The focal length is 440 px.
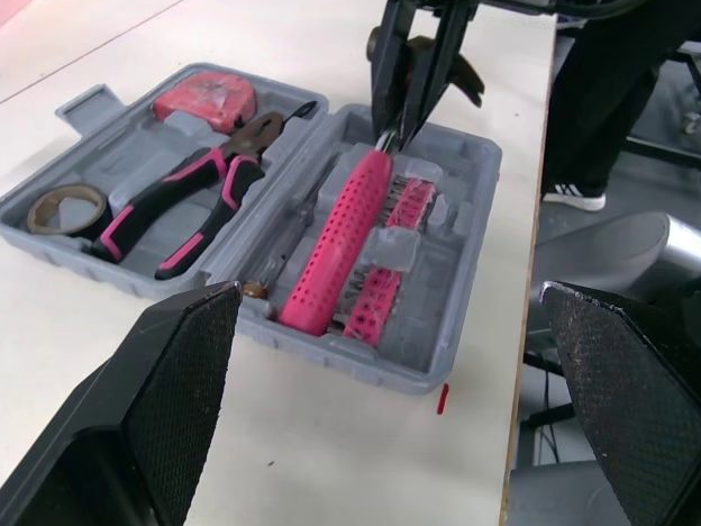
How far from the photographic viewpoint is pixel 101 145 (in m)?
0.278

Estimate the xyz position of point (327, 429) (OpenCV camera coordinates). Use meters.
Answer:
(-0.010, 0.071, 0.190)

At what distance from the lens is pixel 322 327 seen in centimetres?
20.6

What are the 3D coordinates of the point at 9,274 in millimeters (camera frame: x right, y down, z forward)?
(-171, 6, 220)

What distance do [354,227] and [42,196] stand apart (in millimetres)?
179

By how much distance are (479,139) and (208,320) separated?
0.899ft

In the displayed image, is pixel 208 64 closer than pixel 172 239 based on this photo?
No

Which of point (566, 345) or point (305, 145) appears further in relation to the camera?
point (305, 145)

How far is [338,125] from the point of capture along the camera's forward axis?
308 mm

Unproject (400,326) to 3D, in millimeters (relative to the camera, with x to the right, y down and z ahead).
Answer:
(24, 31, 219)

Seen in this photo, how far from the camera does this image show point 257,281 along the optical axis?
0.734 feet

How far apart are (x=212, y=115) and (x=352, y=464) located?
239 millimetres

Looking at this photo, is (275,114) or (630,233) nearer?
(275,114)

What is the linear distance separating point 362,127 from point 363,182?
0.109 metres

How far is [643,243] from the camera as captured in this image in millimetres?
362

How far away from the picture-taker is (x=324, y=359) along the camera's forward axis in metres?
0.197

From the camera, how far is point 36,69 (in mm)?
352

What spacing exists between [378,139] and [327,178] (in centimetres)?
5.2

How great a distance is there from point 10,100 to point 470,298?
35.1 cm

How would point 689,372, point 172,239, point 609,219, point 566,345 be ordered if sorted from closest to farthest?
1. point 689,372
2. point 566,345
3. point 172,239
4. point 609,219

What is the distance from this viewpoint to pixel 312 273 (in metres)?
0.214

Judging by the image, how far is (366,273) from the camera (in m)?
0.232

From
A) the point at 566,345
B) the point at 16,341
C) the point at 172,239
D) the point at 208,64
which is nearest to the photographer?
the point at 566,345
